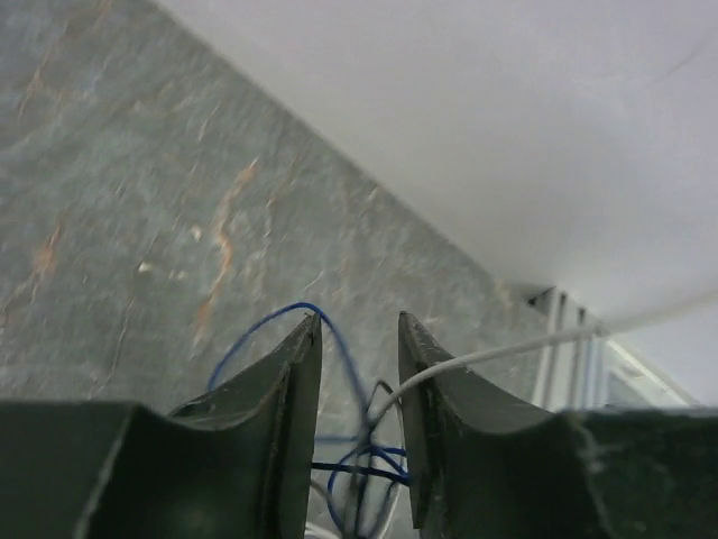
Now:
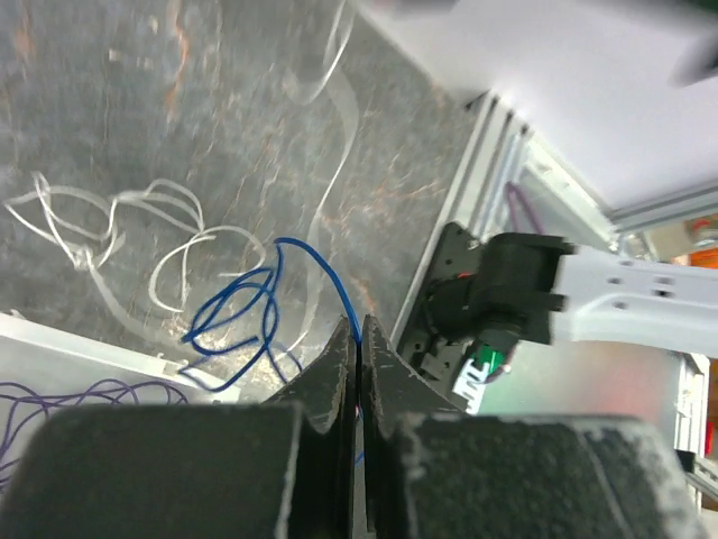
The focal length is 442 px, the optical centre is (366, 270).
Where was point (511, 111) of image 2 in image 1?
[582, 307]
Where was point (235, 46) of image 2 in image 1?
[282, 252]
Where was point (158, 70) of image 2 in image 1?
[193, 281]
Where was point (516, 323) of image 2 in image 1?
moved
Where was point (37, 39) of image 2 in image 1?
[62, 255]
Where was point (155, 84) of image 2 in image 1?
[186, 298]
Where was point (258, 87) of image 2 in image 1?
[306, 295]
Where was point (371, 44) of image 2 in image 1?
[429, 244]
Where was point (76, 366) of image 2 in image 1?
out of view
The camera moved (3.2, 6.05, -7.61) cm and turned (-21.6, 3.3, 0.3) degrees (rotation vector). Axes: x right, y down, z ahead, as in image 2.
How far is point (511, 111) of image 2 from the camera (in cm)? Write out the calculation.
Same point in image 1: (582, 307)
Lens distortion: small
Without the rotation = (582, 307) rotated by (21.6, -3.3, -0.3) degrees = (559, 137)
Shift in x = 559 − 511 = 48 px
Pixels from centre = 559 − 366 = 193 px
Depth = (focal length × move right − pixels from centre × move ahead) / shift = (442 × 3.2 − 193 × (-7.61)) / 48 = (1414.4 − (-1468.73)) / 48 = 2883.13 / 48 = 60.1 cm
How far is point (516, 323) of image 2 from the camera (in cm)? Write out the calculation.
Same point in image 1: it moved, so can't triangulate
Estimated depth ≈ 33.5 cm
